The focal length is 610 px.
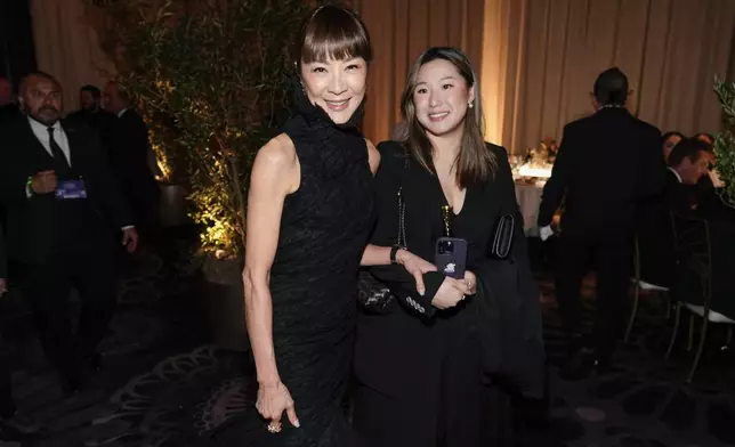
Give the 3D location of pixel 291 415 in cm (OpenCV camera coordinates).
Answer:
(-21, 53, 168)

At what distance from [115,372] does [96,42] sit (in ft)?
18.7

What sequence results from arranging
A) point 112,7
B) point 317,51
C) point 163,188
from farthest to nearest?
1. point 163,188
2. point 112,7
3. point 317,51

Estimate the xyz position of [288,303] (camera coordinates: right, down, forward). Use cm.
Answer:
(-22, 22, 166)

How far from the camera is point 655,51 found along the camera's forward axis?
6930 mm

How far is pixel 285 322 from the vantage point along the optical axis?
65.8 inches

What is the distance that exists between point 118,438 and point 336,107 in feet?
7.54

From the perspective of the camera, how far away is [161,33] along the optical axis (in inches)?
135

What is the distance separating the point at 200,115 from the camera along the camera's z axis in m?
3.49

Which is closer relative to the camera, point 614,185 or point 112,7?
point 614,185

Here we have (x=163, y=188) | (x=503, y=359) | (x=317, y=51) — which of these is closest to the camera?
(x=317, y=51)

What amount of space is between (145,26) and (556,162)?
250cm

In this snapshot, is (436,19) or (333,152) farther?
(436,19)

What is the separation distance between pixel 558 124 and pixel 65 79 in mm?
6305

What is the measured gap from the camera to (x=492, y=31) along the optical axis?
782cm

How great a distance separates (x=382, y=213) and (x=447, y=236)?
0.23 metres

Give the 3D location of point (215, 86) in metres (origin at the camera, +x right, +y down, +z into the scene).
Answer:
(-0.85, -0.77, 3.41)

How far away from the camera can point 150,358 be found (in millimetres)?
3961

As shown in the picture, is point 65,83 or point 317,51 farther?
point 65,83

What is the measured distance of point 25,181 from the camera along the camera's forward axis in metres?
3.10

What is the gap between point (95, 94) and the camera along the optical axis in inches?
248

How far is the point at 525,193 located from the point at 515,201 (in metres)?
3.51

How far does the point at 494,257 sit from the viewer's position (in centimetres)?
196
